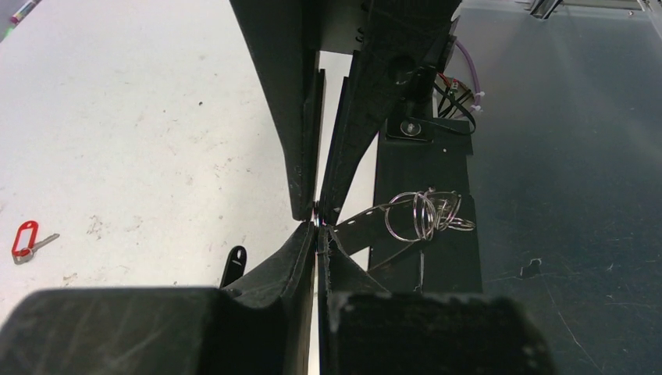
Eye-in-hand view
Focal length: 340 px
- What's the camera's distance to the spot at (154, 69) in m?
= 0.582
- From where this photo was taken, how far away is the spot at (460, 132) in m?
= 0.502
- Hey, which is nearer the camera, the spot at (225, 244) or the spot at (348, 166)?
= spot at (348, 166)
